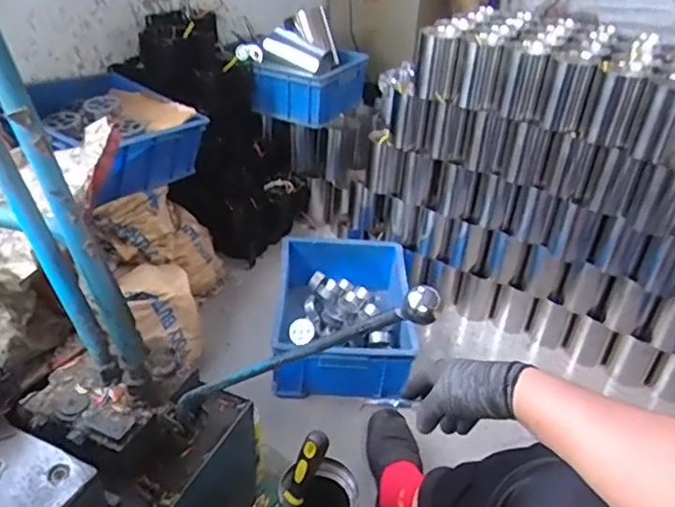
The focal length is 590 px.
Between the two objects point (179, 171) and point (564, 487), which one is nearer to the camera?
point (564, 487)

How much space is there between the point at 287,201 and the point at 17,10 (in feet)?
2.48

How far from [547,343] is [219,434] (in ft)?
2.85

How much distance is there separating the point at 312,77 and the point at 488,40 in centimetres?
50.0

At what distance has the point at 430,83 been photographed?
128.9 cm

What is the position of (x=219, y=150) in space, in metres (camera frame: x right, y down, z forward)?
(-0.306, -0.266, 1.533)

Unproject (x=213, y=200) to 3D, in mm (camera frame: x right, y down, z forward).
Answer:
(-322, -137, 1541)

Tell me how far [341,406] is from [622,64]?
84.5cm

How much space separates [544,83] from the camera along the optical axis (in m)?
1.14

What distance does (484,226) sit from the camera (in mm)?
1355

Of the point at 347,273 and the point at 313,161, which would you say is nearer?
the point at 347,273

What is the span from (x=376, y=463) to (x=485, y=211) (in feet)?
2.02

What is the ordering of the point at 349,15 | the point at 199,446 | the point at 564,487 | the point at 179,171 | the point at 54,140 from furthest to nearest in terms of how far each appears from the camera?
the point at 349,15, the point at 179,171, the point at 54,140, the point at 199,446, the point at 564,487

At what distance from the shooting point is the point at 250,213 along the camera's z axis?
161.0 centimetres

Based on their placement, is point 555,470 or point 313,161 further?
point 313,161

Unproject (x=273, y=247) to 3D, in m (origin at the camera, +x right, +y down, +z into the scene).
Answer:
(-0.181, -0.017, 1.672)

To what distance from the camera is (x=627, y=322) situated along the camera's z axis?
125.1cm

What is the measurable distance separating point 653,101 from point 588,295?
0.43m

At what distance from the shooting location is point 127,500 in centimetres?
70.7

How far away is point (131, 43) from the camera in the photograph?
1.53m

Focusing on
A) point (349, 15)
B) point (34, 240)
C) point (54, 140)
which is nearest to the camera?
point (34, 240)

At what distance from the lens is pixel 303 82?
61.91 inches

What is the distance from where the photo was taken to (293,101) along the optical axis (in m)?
1.61
